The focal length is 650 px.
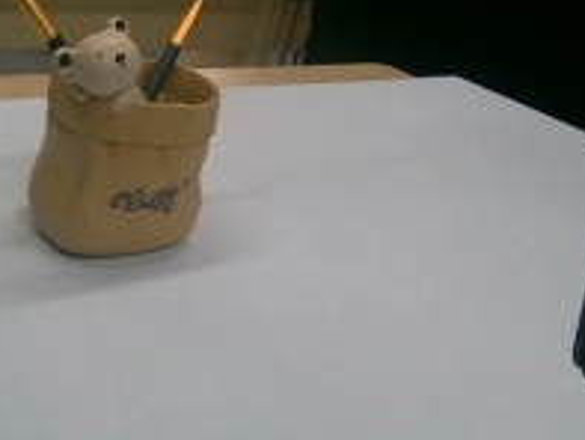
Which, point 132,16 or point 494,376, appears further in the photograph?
point 132,16

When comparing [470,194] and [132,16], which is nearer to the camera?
[470,194]

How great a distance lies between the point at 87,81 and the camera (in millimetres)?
245

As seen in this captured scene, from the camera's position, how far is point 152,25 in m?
1.808

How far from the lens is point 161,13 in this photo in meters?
1.807

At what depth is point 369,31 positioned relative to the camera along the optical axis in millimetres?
1657

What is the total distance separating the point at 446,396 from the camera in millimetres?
274

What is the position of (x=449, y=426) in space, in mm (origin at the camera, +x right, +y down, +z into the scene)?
(59, 79, 259)

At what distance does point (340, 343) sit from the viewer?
28.6cm

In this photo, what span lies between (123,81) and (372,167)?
25.8 cm

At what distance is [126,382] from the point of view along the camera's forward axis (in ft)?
0.751

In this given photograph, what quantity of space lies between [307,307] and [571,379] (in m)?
0.122

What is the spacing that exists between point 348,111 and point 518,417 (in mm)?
350

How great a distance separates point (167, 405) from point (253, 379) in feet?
0.127

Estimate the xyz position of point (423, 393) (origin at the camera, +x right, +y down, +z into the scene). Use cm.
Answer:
(5.2, 7.0, 27.1)

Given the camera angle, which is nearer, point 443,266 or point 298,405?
point 298,405

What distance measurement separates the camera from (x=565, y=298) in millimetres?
376

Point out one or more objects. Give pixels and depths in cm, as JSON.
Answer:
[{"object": "holder", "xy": [120, 165], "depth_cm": 26.9}, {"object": "bear", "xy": [102, 60], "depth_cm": 24.1}, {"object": "pencils", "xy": [179, 40], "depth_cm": 31.6}]
